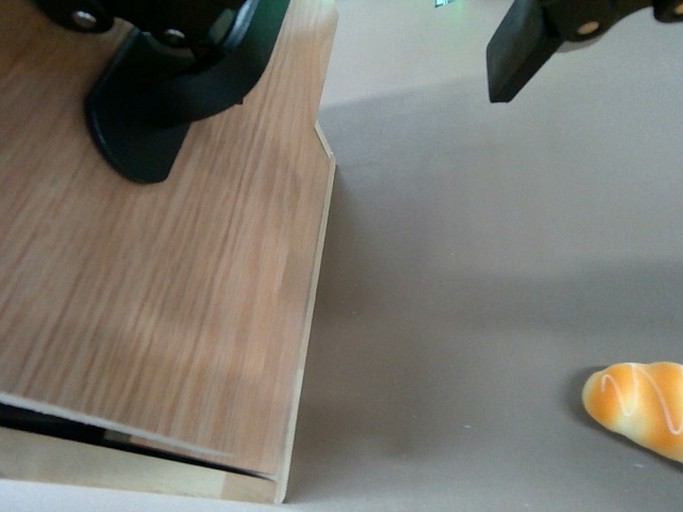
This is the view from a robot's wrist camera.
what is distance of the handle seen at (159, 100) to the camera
I'd estimate 0.126 metres.
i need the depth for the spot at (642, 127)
0.364 metres or so.
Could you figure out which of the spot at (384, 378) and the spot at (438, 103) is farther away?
the spot at (438, 103)
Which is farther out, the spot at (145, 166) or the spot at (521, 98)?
It's the spot at (521, 98).
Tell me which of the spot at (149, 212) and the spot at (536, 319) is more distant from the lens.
The spot at (536, 319) is further.
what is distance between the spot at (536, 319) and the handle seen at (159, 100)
Just about 0.288 metres.
